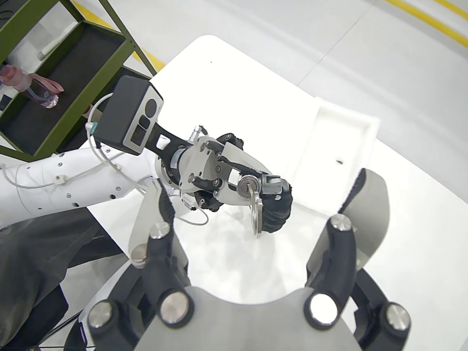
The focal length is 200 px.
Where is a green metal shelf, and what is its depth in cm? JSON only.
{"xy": [82, 44], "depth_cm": 87.1}
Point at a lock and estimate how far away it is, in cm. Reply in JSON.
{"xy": [248, 186], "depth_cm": 19.4}
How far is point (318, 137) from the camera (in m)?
0.473
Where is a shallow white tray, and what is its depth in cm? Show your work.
Location: (346, 127)
Opposite edges: (310, 208), (350, 110)
Apparent size = √((350 - 310)² + (208 - 110)²) = 106 px
Real size ≈ 24.9 cm
Distance from the camera = focal length × real size / apparent size = 200 × 24.9 / 106 = 47.0 cm
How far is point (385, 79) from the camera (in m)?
1.240
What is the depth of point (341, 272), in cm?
6.8
